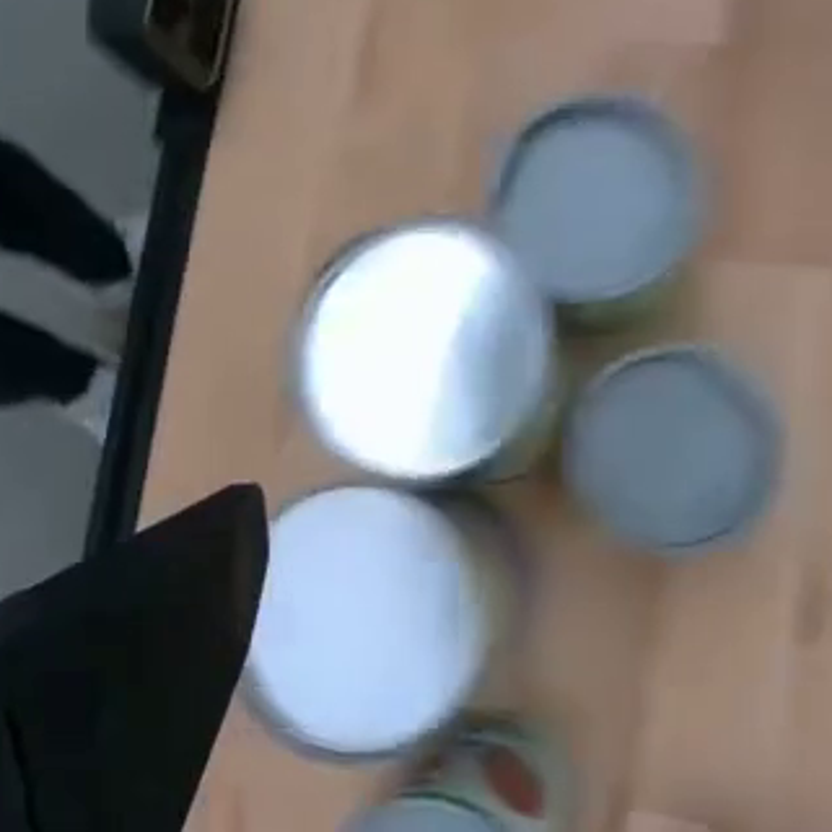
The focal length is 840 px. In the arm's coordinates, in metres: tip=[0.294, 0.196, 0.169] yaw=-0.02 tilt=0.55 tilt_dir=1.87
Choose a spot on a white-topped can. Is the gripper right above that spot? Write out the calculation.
White-topped can: pixel (358, 579)
Going straight down, the gripper lands at: (624, 508)
Error right in the image: about -0.063 m
Error up in the image: about -0.017 m
Image right, in the arm's axes = (cos(yaw), sin(yaw)) = (cos(-0.02), sin(-0.02)) = (1.000, -0.020)
Image up, in the arm's axes = (-sin(yaw), cos(yaw)) = (0.020, 1.000)
Move = error right * image right + error up * image up = -0.063 * (1.000, -0.020) + (-0.017) * (0.020, 1.000) = (-0.063, -0.016) m
Goal = tip + move = (0.294, 0.196) + (-0.063, -0.016) = (0.231, 0.180) m
Length of the move = sqrt((-0.063)^2 + (-0.016)^2) = 0.065 m
Lined up (within 0.02 m)? 0.065 >= 0.02, so no
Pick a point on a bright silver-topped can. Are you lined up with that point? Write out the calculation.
Bright silver-topped can: pixel (426, 346)
Going straight down, the gripper lands at: (624, 508)
Error right in the image: about -0.047 m
Error up in the image: about 0.040 m
Image right, in the arm's axes = (cos(yaw), sin(yaw)) = (cos(-0.02), sin(-0.02)) = (1.000, -0.020)
Image up, in the arm's axes = (-sin(yaw), cos(yaw)) = (0.020, 1.000)
Move = error right * image right + error up * image up = -0.047 * (1.000, -0.020) + 0.040 * (0.020, 1.000) = (-0.046, 0.041) m
Goal = tip + move = (0.294, 0.196) + (-0.046, 0.041) = (0.248, 0.237) m
Length of the move = sqrt((-0.046)^2 + 0.041^2) = 0.062 m
Lined up (within 0.02 m)? 0.062 >= 0.02, so no
